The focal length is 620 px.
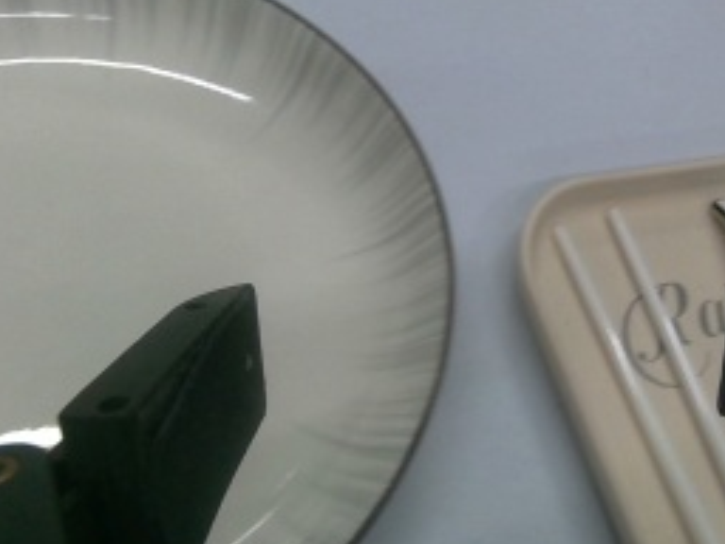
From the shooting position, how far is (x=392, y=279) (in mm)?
152

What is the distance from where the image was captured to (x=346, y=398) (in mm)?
141

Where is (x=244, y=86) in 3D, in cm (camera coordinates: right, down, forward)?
(-3.2, -5.2, 17.9)

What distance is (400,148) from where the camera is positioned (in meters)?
0.16

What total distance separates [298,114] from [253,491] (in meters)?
0.10

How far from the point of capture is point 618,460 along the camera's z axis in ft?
0.50

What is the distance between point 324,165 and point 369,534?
95mm

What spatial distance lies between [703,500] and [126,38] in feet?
0.66

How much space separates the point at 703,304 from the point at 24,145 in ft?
0.66

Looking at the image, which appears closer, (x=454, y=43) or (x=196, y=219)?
(x=196, y=219)

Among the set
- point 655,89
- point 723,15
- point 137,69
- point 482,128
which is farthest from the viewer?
point 723,15

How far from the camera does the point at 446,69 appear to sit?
216 millimetres

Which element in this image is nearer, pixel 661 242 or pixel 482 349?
pixel 482 349

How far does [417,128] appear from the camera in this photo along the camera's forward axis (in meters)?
0.20

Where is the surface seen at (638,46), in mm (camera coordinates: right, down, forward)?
(114, -93, 242)

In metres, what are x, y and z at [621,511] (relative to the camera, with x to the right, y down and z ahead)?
(0.063, 0.058, 0.141)

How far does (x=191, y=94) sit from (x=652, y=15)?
0.651ft

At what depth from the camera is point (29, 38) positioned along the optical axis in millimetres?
173

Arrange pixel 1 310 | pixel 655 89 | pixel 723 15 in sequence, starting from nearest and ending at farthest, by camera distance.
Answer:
1. pixel 1 310
2. pixel 655 89
3. pixel 723 15

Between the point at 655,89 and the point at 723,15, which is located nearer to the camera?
the point at 655,89

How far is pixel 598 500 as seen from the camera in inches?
5.95

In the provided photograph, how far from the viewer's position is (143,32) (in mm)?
176

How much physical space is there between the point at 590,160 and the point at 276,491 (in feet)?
0.49
